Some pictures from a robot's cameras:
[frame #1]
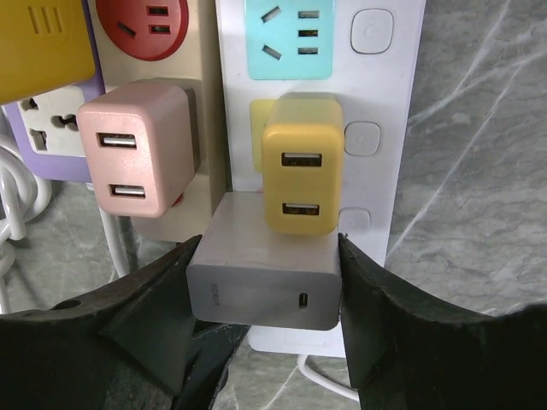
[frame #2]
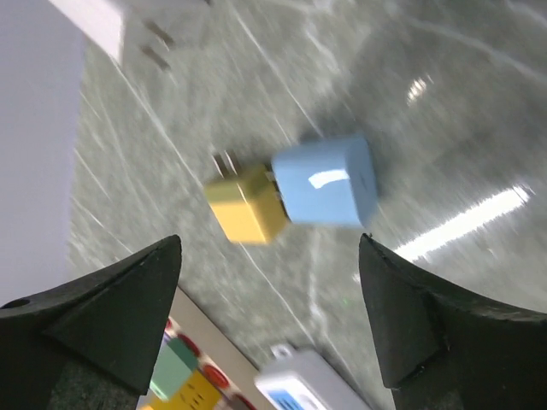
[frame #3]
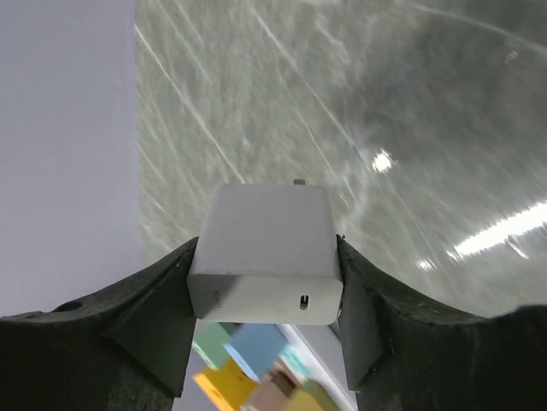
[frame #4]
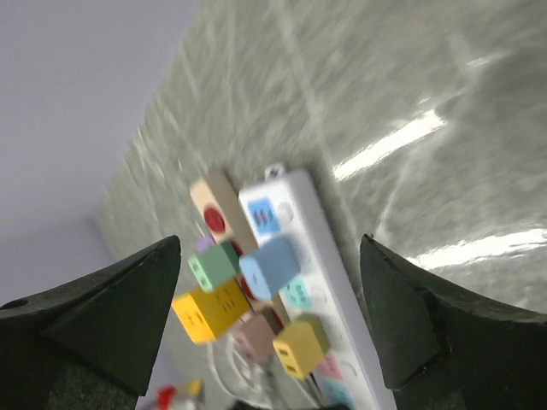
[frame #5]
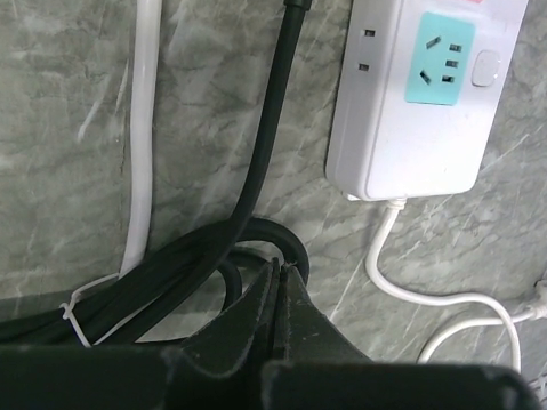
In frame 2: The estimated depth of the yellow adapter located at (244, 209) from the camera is 20 centimetres.
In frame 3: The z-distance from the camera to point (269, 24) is 18 centimetres.
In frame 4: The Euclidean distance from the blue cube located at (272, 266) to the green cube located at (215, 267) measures 8 centimetres.
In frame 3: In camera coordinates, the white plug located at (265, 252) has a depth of 13 centimetres.
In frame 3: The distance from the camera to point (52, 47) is 23 centimetres.
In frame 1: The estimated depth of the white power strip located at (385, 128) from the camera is 14 centimetres.
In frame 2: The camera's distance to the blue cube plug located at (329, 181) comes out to 16 centimetres.
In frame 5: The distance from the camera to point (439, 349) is 33 centimetres.
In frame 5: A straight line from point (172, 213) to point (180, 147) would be 3 centimetres long.
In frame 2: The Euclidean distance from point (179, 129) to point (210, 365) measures 25 centimetres.
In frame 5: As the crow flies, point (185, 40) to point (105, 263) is 9 centimetres.
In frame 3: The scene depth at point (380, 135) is 17 centimetres.
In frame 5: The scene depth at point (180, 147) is 17 centimetres.
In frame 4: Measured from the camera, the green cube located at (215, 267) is 35 centimetres away.
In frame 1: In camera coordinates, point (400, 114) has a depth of 14 centimetres.
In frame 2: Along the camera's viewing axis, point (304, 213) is 18 centimetres out.
